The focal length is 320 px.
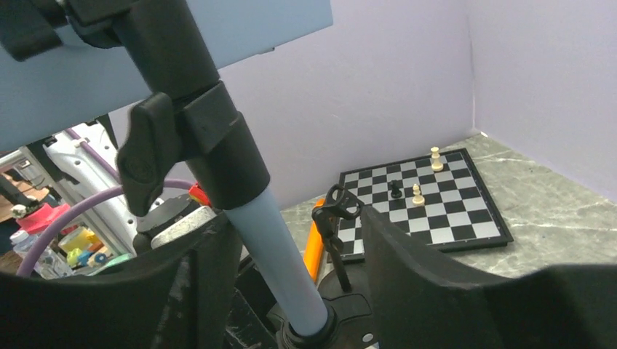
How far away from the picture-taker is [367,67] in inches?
29.47

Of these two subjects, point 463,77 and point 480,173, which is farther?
point 463,77

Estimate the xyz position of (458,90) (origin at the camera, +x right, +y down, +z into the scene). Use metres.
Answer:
(0.374, -0.215, 0.818)

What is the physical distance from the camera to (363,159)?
856 mm

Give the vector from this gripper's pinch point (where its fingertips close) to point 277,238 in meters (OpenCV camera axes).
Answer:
(-0.010, 0.009, -0.015)

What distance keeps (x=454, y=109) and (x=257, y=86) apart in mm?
518

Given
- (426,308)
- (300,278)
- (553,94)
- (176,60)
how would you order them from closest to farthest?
1. (426,308)
2. (176,60)
3. (300,278)
4. (553,94)

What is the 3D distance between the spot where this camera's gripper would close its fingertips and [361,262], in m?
0.460

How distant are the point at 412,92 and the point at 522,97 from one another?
0.240 m

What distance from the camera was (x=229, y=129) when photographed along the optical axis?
4.35 inches

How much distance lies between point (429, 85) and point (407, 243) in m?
0.787

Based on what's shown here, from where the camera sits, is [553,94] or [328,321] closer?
[328,321]

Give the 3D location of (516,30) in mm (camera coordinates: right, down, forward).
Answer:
(397, -278, 611)

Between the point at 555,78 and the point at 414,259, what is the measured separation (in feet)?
2.164

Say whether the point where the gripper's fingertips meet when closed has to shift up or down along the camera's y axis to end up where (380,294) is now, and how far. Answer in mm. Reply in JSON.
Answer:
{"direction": "down", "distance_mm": 20}

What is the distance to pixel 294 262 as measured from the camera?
0.146m

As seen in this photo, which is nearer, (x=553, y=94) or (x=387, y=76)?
(x=553, y=94)

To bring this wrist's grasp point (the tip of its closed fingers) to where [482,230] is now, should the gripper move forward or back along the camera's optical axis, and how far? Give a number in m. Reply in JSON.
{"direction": "forward", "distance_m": 0.387}

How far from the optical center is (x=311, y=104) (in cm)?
76.4

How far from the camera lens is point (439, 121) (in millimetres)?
847

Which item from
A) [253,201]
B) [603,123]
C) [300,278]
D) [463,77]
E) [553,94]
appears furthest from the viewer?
[463,77]

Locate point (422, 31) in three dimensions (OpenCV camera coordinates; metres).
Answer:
(0.253, -0.331, 0.735)

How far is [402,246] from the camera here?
9.3cm

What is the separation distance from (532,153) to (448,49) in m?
0.311

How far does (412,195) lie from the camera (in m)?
0.677

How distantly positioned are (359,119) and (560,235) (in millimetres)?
475

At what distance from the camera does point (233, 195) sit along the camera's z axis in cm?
11.8
